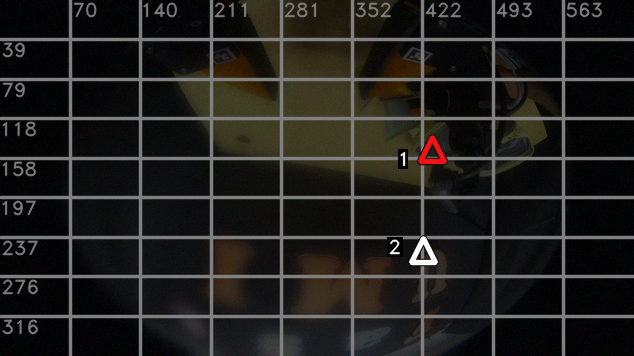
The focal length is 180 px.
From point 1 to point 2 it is 51.2 cm.
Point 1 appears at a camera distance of 42.2 cm.
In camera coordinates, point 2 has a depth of 59.6 cm.
